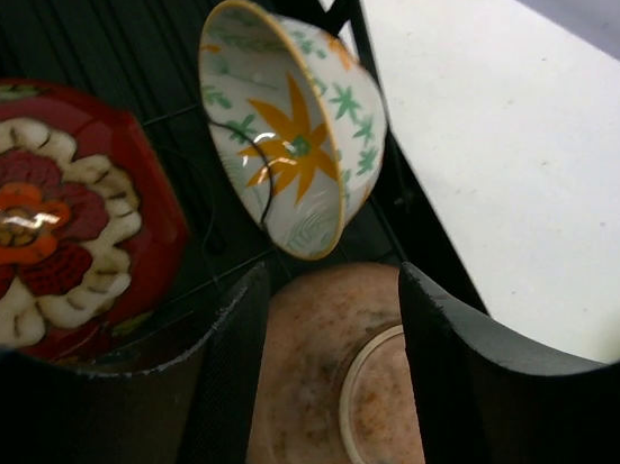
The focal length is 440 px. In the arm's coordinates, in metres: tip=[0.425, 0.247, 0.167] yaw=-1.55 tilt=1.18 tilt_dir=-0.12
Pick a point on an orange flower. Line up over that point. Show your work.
Orange flower: pixel (12, 226)
Where the gripper would land: (288, 287)
Error right in the image ~ -0.093 m
Error up in the image ~ 0.005 m
Image right, in the arm's axes = (cos(yaw), sin(yaw)) = (cos(-1.55), sin(-1.55)) = (0.021, -1.000)
Image up, in the arm's axes = (-sin(yaw), cos(yaw)) = (1.000, 0.021)
Move = error right * image right + error up * image up = -0.093 * (0.021, -1.000) + 0.005 * (1.000, 0.021) = (0.003, 0.093) m
Goal = tip + move = (0.425, 0.247) + (0.003, 0.093) = (0.428, 0.340) m
Length of the move = sqrt(0.003**2 + 0.093**2) = 0.093 m
Lined up before moving (within 0.02 m)? 0.093 >= 0.02, so no
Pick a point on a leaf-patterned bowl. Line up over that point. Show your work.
Leaf-patterned bowl: pixel (280, 81)
Where the gripper would land: (288, 287)
Error right in the image ~ -0.011 m
Error up in the image ~ 0.099 m
Image right, in the arm's axes = (cos(yaw), sin(yaw)) = (cos(-1.55), sin(-1.55)) = (0.021, -1.000)
Image up, in the arm's axes = (-sin(yaw), cos(yaw)) = (1.000, 0.021)
Move = error right * image right + error up * image up = -0.011 * (0.021, -1.000) + 0.099 * (1.000, 0.021) = (0.099, 0.013) m
Goal = tip + move = (0.425, 0.247) + (0.099, 0.013) = (0.524, 0.260) m
Length of the move = sqrt(0.099**2 + 0.013**2) = 0.100 m
Lined up before moving (within 0.02 m)? 0.100 >= 0.02, so no
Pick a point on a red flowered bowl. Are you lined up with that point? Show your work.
Red flowered bowl: pixel (75, 260)
Where the gripper would land: (288, 287)
Error right in the image ~ -0.079 m
Error up in the image ~ -0.002 m
Image right, in the arm's axes = (cos(yaw), sin(yaw)) = (cos(-1.55), sin(-1.55)) = (0.021, -1.000)
Image up, in the arm's axes = (-sin(yaw), cos(yaw)) = (1.000, 0.021)
Move = error right * image right + error up * image up = -0.079 * (0.021, -1.000) + (-0.002) * (1.000, 0.021) = (-0.004, 0.079) m
Goal = tip + move = (0.425, 0.247) + (-0.004, 0.079) = (0.421, 0.326) m
Length of the move = sqrt((-0.004)**2 + 0.079**2) = 0.079 m
Lined up (within 0.02 m)? 0.079 >= 0.02, so no
